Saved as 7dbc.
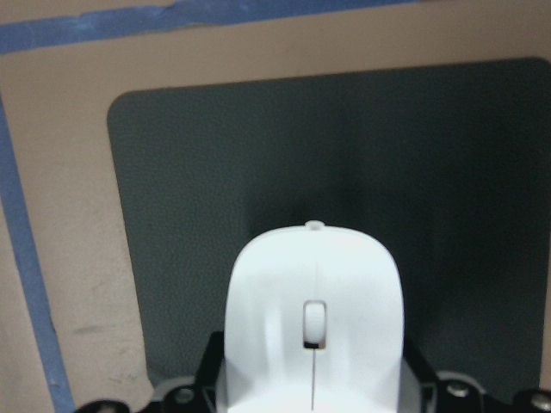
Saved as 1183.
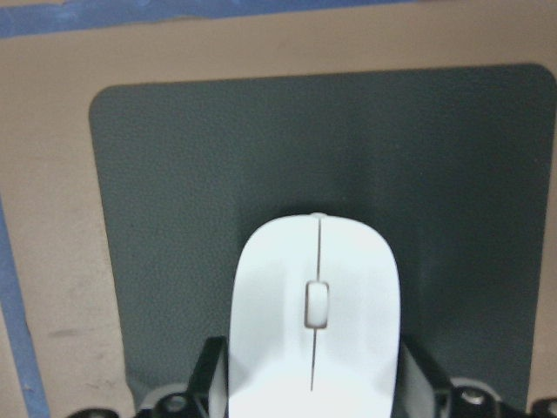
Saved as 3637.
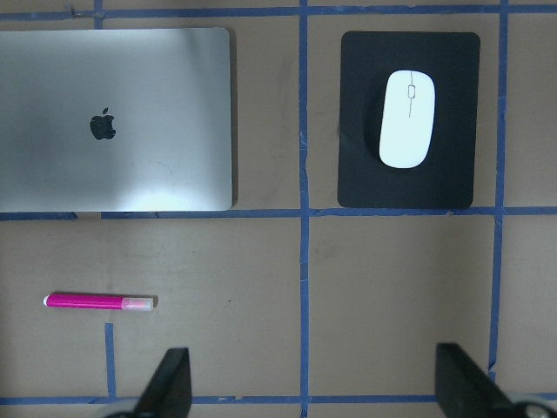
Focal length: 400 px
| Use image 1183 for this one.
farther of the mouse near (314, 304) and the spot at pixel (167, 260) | the spot at pixel (167, 260) |
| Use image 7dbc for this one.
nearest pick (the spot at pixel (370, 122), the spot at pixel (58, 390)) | the spot at pixel (370, 122) |
